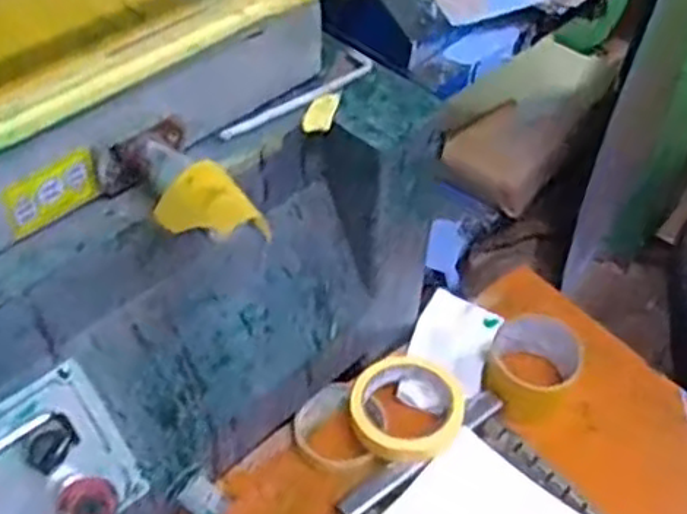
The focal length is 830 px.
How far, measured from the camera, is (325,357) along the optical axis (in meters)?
0.714

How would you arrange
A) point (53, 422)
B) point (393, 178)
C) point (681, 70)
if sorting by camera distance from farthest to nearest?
point (681, 70) → point (393, 178) → point (53, 422)

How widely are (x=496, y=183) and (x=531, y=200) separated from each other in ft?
0.392

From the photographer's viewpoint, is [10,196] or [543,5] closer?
[10,196]

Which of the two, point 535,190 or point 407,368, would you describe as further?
point 535,190

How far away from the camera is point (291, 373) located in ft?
2.242

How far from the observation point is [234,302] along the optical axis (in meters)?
0.631

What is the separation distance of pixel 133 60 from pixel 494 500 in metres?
0.448

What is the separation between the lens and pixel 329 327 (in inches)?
27.62

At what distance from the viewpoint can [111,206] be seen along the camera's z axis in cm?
54.3

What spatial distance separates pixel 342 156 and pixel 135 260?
0.186m

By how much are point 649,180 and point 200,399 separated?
1.325m

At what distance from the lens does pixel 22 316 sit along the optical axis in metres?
0.512

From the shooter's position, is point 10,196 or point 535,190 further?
point 535,190

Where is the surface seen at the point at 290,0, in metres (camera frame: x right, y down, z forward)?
(-0.038, -0.184, 0.595)

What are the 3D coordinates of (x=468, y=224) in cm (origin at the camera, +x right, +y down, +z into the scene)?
(25.2, -6.6, 165.8)

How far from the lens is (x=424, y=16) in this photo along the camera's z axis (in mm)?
1186

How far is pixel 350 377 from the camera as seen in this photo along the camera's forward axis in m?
0.760

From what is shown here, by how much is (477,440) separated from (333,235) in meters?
0.222

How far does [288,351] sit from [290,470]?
4.63 inches

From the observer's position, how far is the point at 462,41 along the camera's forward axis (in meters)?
1.226

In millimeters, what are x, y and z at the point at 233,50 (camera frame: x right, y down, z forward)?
(-75, -140, 563)

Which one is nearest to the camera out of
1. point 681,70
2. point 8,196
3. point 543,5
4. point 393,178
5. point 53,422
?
point 8,196
